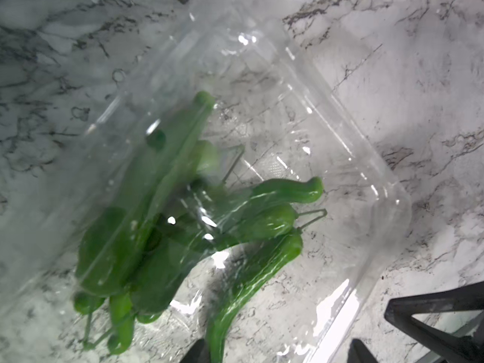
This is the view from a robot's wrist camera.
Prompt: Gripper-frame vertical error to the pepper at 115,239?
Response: up 2.7 centimeters

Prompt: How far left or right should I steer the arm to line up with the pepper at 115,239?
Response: left 6.8 centimeters

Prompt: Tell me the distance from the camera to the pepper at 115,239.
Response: 11.0 centimeters

